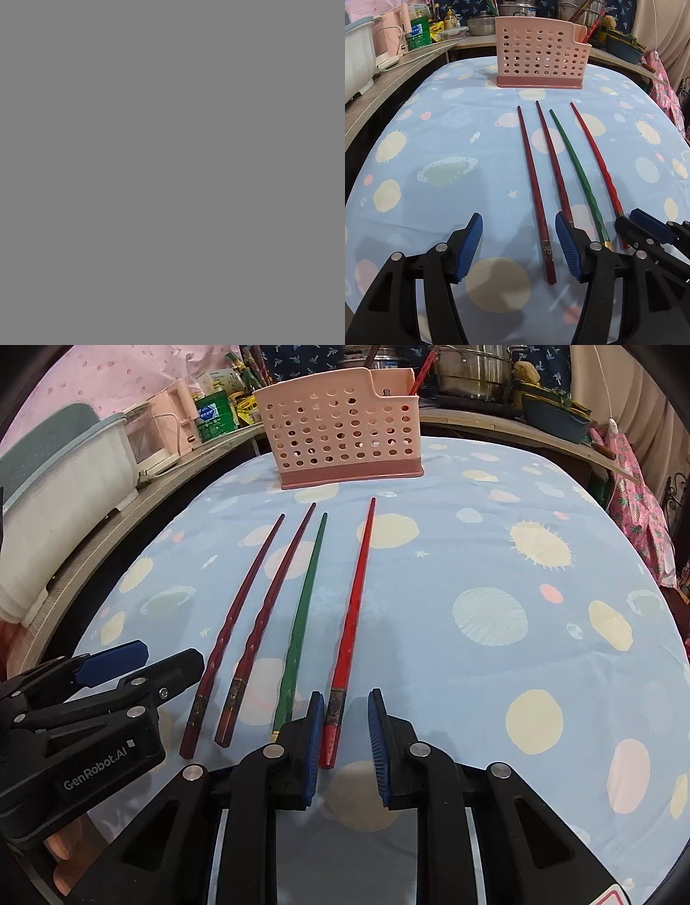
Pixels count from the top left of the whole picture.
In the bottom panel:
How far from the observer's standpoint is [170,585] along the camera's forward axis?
0.745 feet

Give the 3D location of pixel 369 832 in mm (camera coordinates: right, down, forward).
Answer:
(10, 86, 93)

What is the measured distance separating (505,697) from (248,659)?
147 millimetres

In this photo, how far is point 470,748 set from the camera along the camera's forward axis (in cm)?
10.7

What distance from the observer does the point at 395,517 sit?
0.726ft

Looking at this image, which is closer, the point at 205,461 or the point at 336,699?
the point at 336,699

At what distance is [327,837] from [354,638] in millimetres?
107

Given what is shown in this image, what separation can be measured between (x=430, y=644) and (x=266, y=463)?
0.480 meters

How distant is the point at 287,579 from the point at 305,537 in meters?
0.055

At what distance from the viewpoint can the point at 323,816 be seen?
10.0 cm

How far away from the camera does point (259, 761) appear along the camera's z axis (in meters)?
0.070

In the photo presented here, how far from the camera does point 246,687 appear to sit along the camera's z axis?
145mm

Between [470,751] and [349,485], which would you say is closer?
[470,751]

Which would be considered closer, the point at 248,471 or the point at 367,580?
the point at 367,580

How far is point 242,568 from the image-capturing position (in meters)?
0.215

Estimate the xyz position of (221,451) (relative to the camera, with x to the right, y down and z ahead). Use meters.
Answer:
(-0.256, -0.377, 0.409)

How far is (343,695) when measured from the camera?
13.2 centimetres
